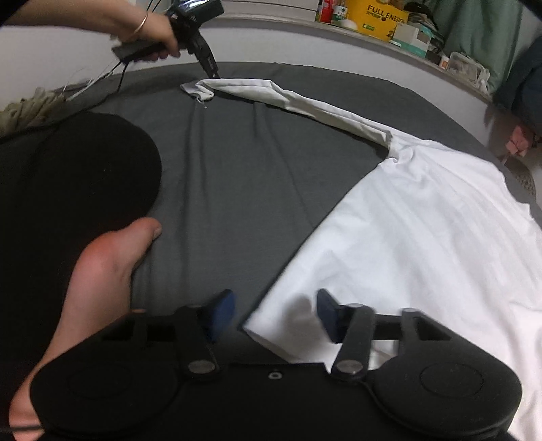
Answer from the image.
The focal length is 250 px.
**From the camera's viewpoint, is point (443,169) closer in than the dark grey sheet @ (237,190)? (Y/N)**
N.

**Is the white garment @ (423,217) set back farther from the camera than point (391,101)? (Y/N)**
N.

**Please report how much more distance separates the camera from point (216,104) than from point (338,261). Report lengths in m.**
By about 0.155 m.

